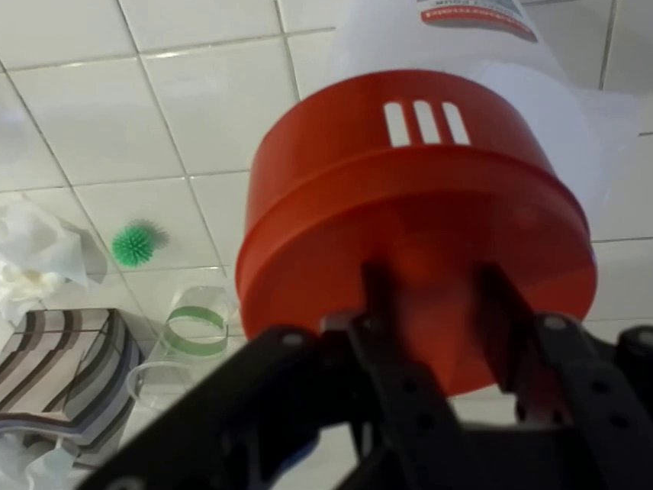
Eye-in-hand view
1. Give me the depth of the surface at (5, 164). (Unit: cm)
Approximately 50.3 centimeters.
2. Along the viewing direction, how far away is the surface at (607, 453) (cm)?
Approximately 8.0 centimeters.
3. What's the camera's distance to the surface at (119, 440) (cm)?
Approximately 62.8 centimeters.
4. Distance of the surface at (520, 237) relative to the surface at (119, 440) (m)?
Approximately 0.595 meters.
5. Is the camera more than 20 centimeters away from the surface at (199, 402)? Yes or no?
No.
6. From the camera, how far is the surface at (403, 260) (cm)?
Approximately 14.8 centimeters.
